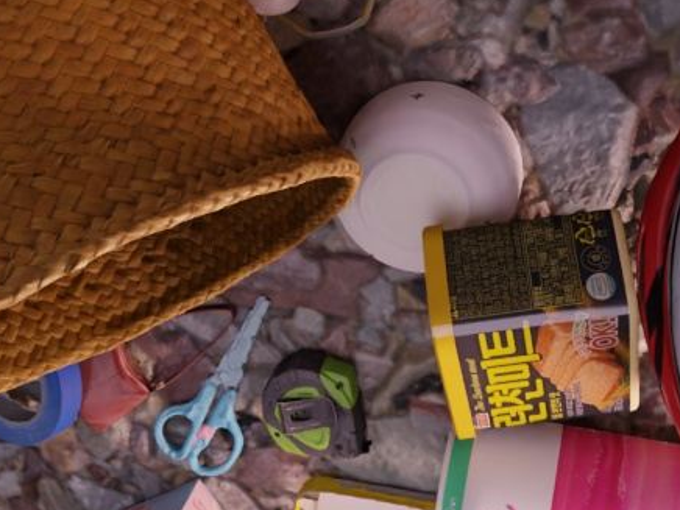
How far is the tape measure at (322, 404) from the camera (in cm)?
85.4
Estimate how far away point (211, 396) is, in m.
0.869
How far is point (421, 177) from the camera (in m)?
0.748
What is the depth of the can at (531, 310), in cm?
75.5
